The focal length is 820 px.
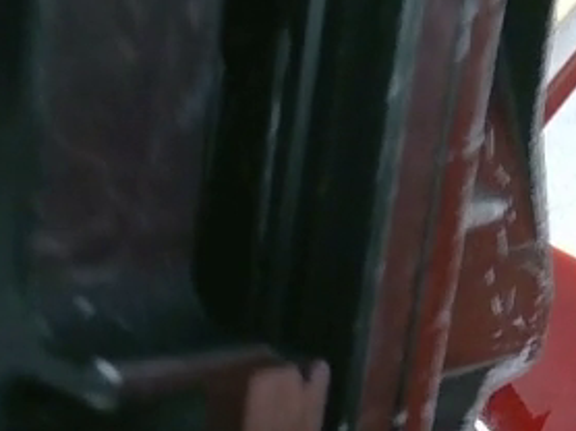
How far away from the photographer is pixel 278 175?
0.049 metres

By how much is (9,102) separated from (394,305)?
0.025 meters

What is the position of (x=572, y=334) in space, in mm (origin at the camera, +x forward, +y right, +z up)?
(157, 57, -23)

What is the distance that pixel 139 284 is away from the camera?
0.040 m

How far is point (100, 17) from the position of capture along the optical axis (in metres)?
0.037

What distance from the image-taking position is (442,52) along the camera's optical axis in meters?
0.049

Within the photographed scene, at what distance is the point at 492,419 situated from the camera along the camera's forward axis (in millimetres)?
146

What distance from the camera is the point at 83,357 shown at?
3.8 centimetres

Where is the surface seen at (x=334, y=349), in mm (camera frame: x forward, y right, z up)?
(50, 3, -8)

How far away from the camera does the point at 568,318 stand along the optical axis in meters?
0.157

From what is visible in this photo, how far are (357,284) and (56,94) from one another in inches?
0.80

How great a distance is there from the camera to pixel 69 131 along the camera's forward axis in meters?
0.037

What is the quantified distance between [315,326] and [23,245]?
2.0cm

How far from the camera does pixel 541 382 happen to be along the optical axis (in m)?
0.151

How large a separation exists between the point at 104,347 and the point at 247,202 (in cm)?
1.4

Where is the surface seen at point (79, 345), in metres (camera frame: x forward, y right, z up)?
(0.038, -0.009, -0.006)
